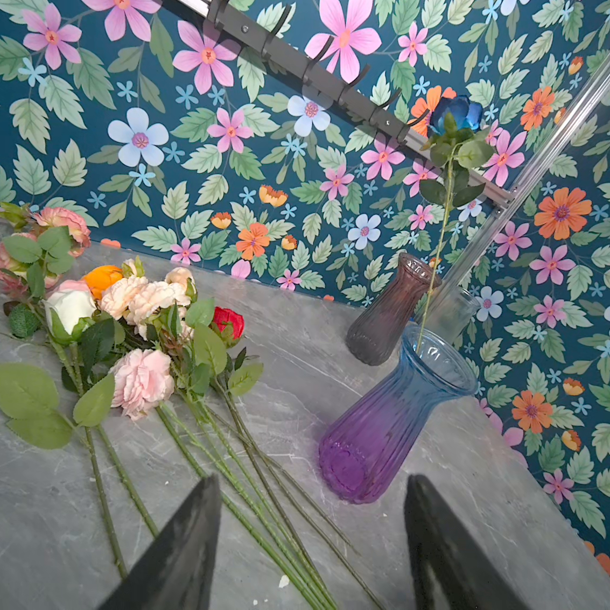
**Question:** If you cropped inward from the right edge of this photo, which would be cut off first, the vase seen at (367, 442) or the pink peony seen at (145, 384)?
**Answer:** the vase

**Question:** To line the pink peony up horizontally with the vase in the image, which way should it not slide, right or left?
**Answer:** left

